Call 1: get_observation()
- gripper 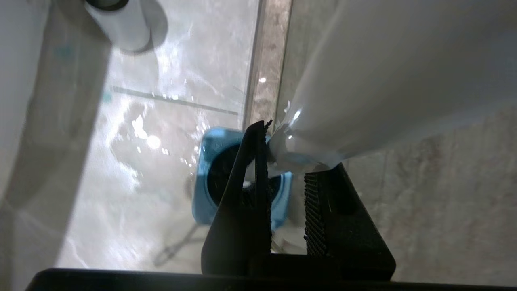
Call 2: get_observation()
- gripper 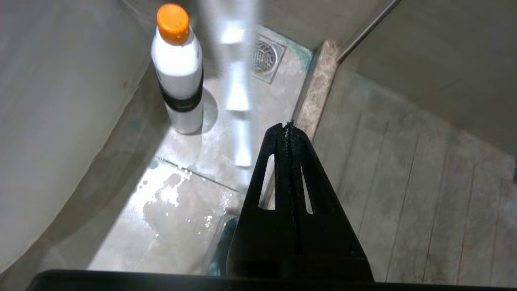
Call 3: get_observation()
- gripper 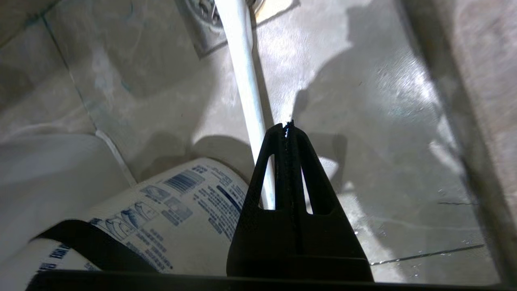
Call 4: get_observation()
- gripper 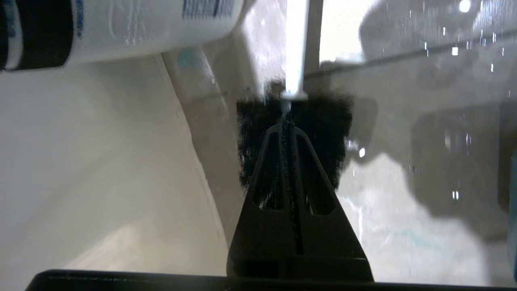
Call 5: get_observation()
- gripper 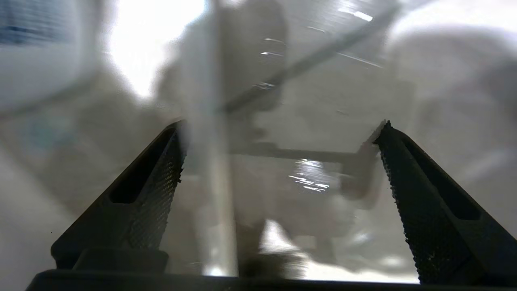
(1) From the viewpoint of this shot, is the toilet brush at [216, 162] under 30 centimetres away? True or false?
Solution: true
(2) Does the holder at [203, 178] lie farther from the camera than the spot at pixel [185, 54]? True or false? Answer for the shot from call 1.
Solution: false
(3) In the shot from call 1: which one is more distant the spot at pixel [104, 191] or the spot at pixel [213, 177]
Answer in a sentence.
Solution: I'd go with the spot at pixel [104, 191].
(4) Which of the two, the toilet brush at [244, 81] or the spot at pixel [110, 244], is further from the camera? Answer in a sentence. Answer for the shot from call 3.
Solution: It would be the toilet brush at [244, 81].
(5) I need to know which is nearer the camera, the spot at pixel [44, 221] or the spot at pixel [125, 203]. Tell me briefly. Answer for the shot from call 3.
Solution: The spot at pixel [125, 203].
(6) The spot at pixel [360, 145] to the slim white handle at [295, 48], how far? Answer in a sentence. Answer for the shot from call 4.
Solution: It comes to 9.0 centimetres.
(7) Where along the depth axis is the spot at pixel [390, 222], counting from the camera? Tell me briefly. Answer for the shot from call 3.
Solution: 23.0 centimetres or so.
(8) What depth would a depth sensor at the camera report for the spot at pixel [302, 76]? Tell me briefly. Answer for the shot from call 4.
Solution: 20.3 centimetres from the camera.
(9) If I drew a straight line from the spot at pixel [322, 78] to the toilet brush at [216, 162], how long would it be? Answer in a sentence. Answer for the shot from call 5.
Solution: They're about 6.6 centimetres apart.
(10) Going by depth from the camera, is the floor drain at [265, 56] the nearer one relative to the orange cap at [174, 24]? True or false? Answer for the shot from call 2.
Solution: false
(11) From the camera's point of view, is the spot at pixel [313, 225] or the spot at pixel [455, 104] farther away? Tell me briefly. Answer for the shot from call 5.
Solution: Farther: the spot at pixel [313, 225]
